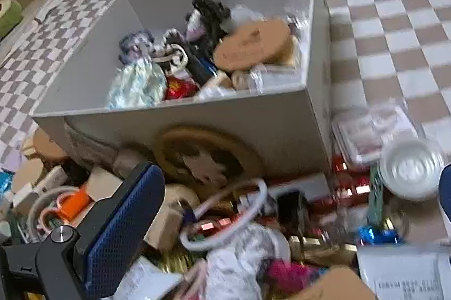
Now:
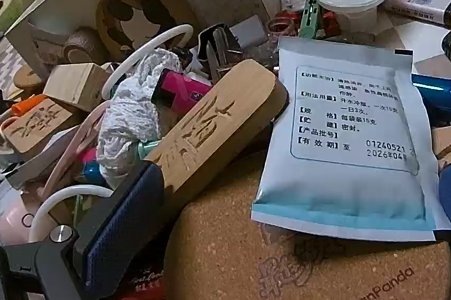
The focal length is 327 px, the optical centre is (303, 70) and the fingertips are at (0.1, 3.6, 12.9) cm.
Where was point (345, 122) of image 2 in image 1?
out of view
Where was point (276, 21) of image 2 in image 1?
[339, 180]
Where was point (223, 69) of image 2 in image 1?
[307, 244]
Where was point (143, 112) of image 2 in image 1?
[249, 288]
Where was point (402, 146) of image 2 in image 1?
out of view
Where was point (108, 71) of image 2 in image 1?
[180, 213]
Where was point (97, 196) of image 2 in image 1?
out of view
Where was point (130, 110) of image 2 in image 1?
[238, 287]
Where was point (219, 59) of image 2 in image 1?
[300, 230]
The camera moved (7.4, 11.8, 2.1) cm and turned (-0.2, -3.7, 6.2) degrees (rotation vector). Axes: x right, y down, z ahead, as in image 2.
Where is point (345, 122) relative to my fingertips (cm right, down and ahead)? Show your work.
Match in image 1: out of view, so can't triangulate
Depth ≈ 11.8 cm
Right of the camera = (x − centre x) × depth / focal length = (345 − 303) × 11.8 / 327 = 1.5 cm
Down from the camera = (y − centre y) × depth / focal length = (122 − 70) × 11.8 / 327 = 1.9 cm
From the fingertips = (right, down, depth) − fingertips = (1.5, 1.9, 11.8) − (0.1, 3.6, 12.9) = (1.4, -1.7, -1.1) cm
If I closed now, would that point be between the fingertips? no
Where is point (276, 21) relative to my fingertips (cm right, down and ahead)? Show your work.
Match in image 1: (339, 180)
Lens distortion: small
Corrected for the turn = (339, 180) rotated by (0.2, 3.7, -6.2) degrees = (372, 174)
Disparity in y = 174 − 21 = 153 px
Pixels from centre = 174 − 70 = 104 px
Depth = (focal length × move down − pixels from centre × move ahead) / disparity = (327 × 11.8 − 104 × 2.1) / 153 = (3858.6 − 218.4) / 153 = 3640.2 / 153 = 23.8 cm
Right of the camera = (x − centre x) × depth / focal length = (276 − 303) × 23.8 / 327 = -2.0 cm
Down from the camera = (y − centre y) × depth / focal length = (21 − 70) × 23.8 / 327 = -3.6 cm
From the fingertips = (right, down, depth) − fingertips = (-2.0, -3.6, 23.8) − (0.1, 3.6, 12.9) = (-2.1, -7.2, 10.9) cm
If I closed now, would that point be between the fingertips? no
